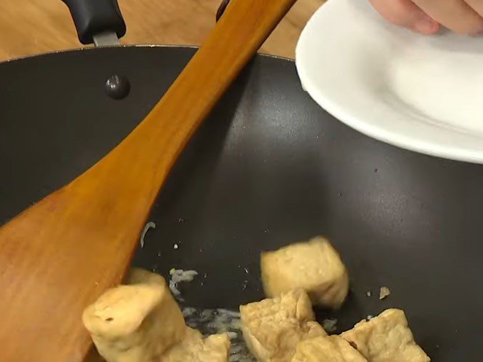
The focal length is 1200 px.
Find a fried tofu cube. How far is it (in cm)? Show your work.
Pixel: (135, 323)
Opposite edges: (106, 360), (165, 282)
Size in pixels = √((165 - 106)² + (360 - 282)²) = 98 px
True size ≈ 5.3 cm
Distance = focal length · true size / size in pixels = 1200 · 5.3 / 98 = 64.9 cm
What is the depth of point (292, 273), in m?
0.713
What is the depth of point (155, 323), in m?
0.654
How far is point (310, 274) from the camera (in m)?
0.704
